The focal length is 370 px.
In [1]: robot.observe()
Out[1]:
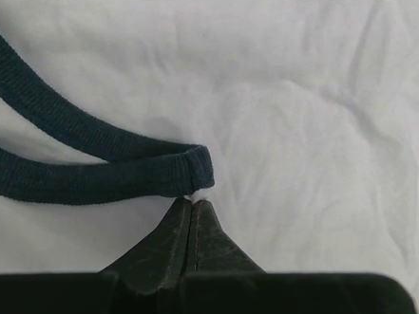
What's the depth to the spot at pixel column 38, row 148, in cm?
14.9 centimeters
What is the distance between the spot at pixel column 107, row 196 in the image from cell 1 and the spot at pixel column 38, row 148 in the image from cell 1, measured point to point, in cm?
3.4 centimeters
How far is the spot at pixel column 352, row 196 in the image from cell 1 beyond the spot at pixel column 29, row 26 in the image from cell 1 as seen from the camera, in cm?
6.2 centimeters
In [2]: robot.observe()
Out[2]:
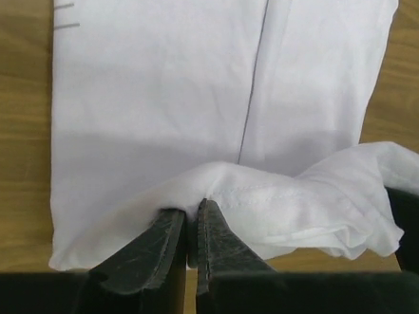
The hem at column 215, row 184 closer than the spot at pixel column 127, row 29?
yes
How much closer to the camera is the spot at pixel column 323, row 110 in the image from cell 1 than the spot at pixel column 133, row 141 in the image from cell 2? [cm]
3.2 centimeters
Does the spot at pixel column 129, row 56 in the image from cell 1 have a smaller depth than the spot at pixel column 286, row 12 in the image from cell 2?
yes
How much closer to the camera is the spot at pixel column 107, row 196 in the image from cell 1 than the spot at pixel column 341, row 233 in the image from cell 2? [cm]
3.5 centimeters
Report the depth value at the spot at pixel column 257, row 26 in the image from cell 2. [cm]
23.8 centimeters
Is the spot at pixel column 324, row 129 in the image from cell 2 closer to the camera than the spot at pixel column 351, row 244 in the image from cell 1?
no
